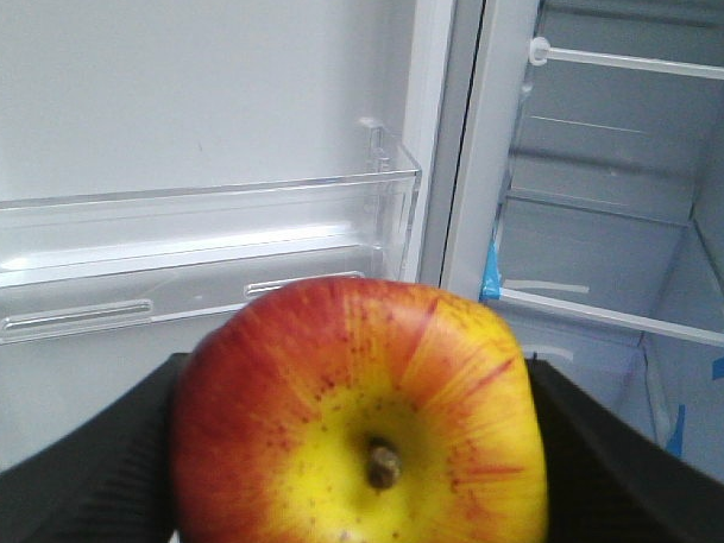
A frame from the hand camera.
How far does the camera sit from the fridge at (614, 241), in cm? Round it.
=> 108 cm
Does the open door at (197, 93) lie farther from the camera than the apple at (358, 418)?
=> Yes
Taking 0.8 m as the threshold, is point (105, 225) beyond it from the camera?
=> No
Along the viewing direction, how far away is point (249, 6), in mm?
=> 361 mm
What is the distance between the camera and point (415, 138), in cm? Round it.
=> 42 cm
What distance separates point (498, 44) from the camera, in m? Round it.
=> 0.45 m
